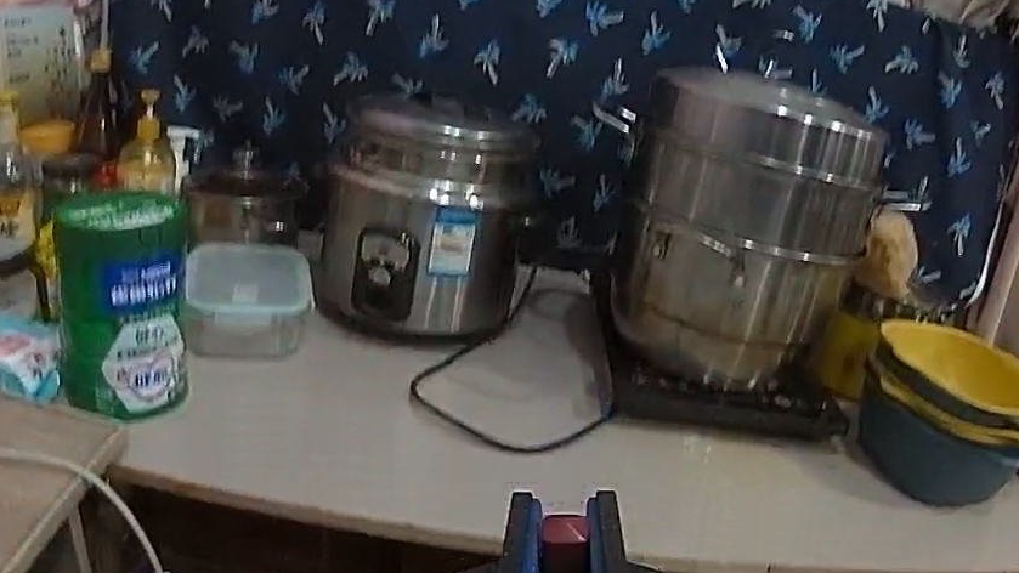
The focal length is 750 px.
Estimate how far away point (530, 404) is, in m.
0.779
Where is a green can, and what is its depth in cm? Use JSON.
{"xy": [119, 245], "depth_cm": 52.4}
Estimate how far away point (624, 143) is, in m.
1.057
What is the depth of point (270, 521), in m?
0.625
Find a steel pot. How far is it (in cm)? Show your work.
Position in the image: (429, 189)
Edge pixels: (412, 337), (443, 106)
Span in pixels = √((443 − 412)² + (337 − 106)²) = 233 px
Real span ≈ 25.8 cm
Depth = focal length × real span ÷ span in pixels = 750 × 25.8 ÷ 233 = 83.0 cm
